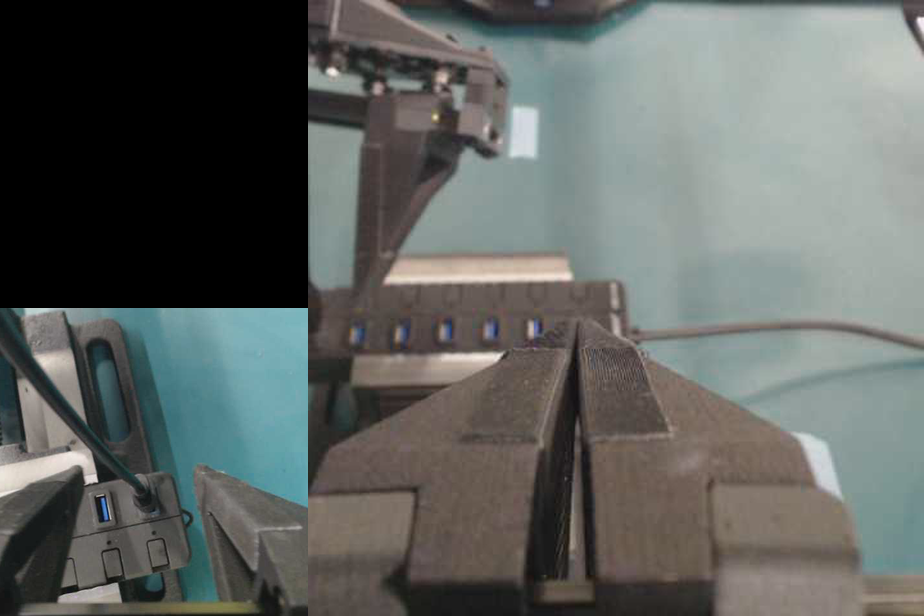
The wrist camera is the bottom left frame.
Which is the far one, point x=94, y=524 or the USB plug at x=145, y=492? Point x=94, y=524
checking depth order, point x=75, y=357 or point x=15, y=465 nearer the camera? Point x=15, y=465
How far off is point x=134, y=387 from the USB plug at x=145, y=492 (cm)? Roughly 11 centimeters
Give me the depth of point x=238, y=338. (Unit: cm) Roughly 28 centimeters
